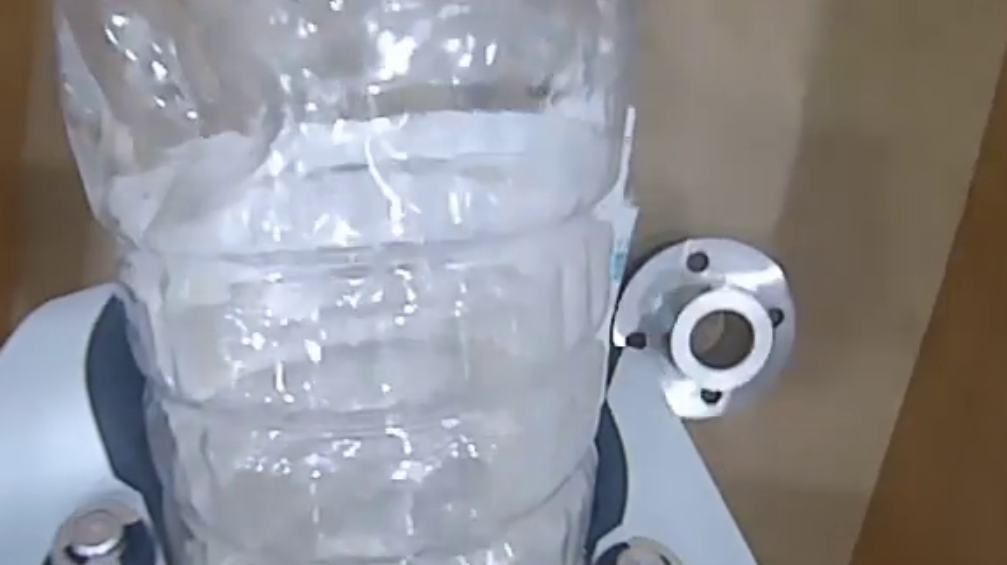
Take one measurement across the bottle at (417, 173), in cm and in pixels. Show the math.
Physical span ≈ 5.9 cm
Edges: (76, 148), (619, 188)
Span in pixels = √((619 - 76)² + (188 - 148)²) = 544 px
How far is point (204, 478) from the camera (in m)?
0.094
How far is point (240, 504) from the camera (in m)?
0.092
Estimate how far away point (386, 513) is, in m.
0.091
